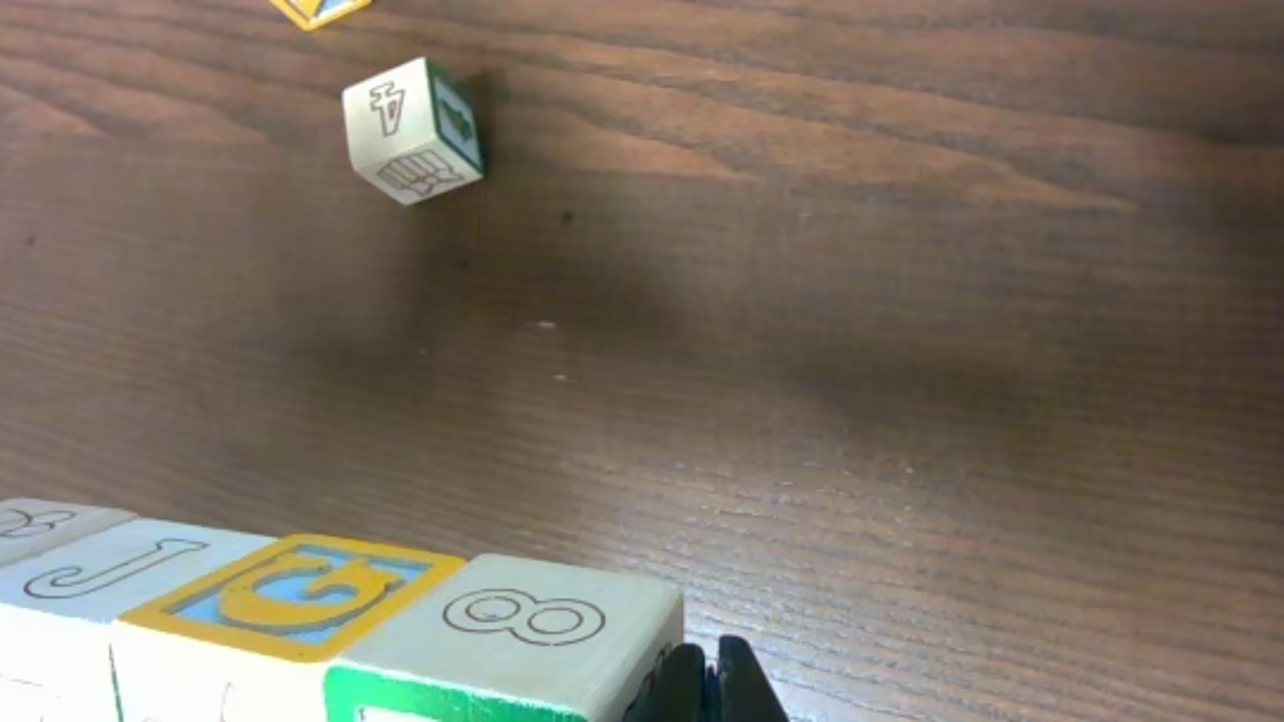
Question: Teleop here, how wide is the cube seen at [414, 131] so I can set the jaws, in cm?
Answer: Roughly 4.2 cm.

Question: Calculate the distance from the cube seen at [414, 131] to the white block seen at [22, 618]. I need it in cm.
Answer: Roughly 17.4 cm.

